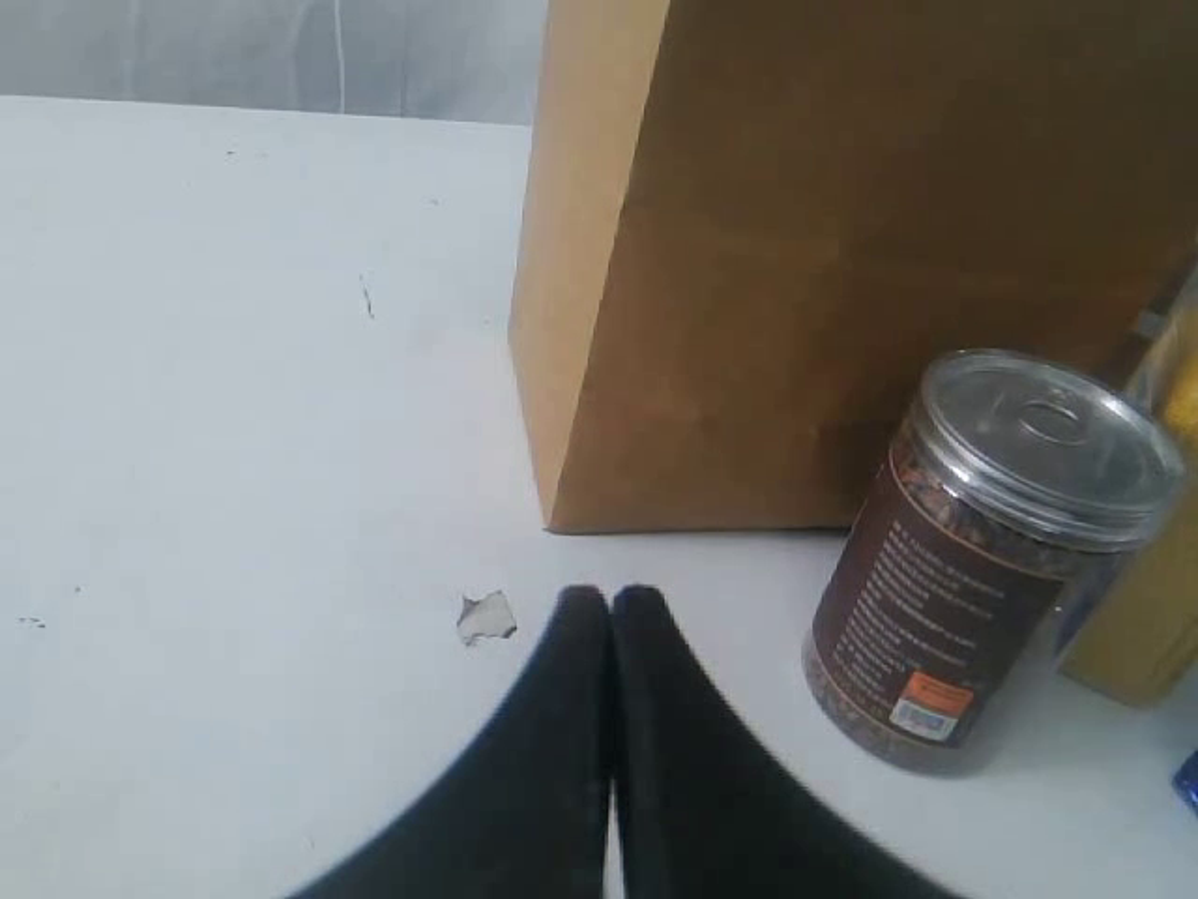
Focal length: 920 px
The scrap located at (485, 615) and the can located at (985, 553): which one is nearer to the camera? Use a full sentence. Looking at the scrap located at (485, 615) and the can located at (985, 553), the camera sits closer to the can.
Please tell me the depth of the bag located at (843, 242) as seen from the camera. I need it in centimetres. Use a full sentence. In camera coordinates, the bag located at (843, 242) has a depth of 29.1 cm.
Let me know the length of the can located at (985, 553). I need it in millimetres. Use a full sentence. Measured along its longest side, the can located at (985, 553) is about 138 mm.
